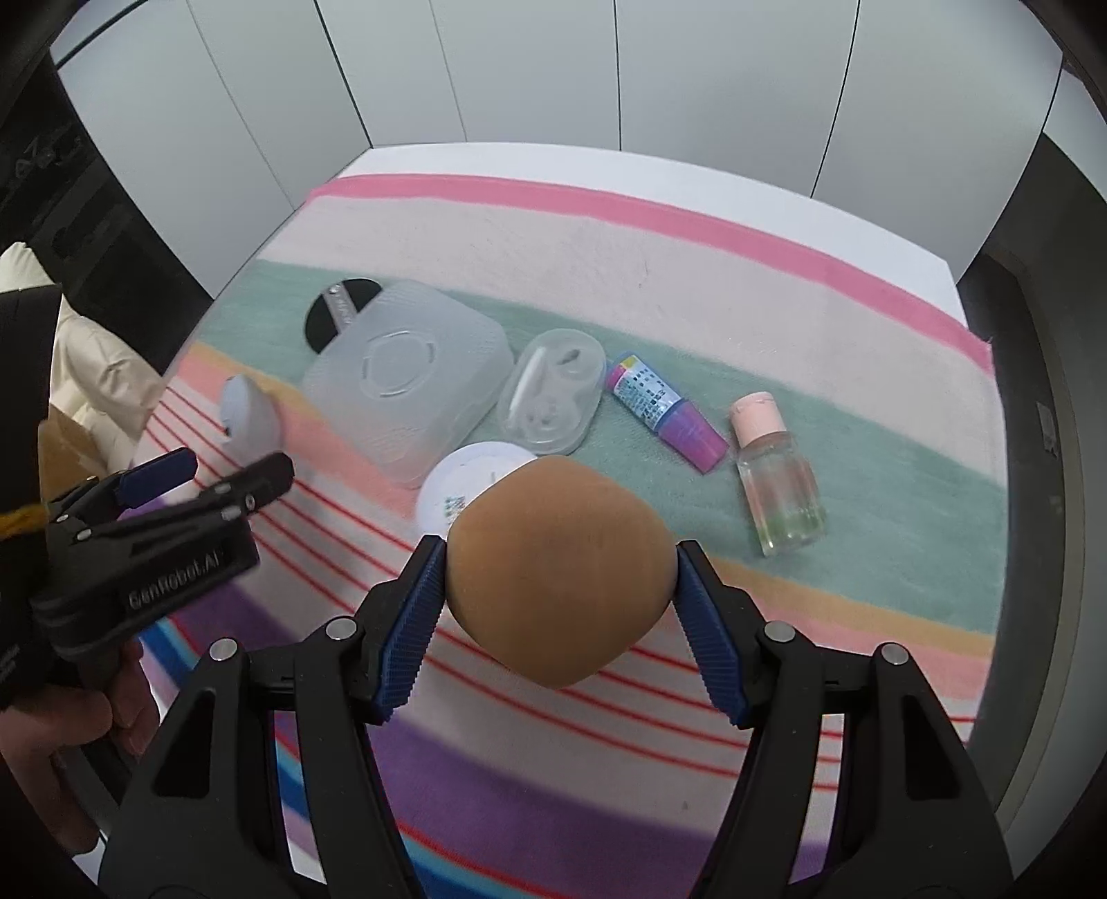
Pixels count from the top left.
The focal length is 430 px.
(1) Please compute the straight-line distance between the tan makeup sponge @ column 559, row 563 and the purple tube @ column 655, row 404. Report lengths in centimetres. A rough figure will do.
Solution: 8 cm.
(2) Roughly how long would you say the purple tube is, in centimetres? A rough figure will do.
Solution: 6 cm.
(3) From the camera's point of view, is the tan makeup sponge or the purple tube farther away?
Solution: The purple tube.
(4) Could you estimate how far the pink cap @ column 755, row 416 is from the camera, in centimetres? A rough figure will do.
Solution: 15 cm.
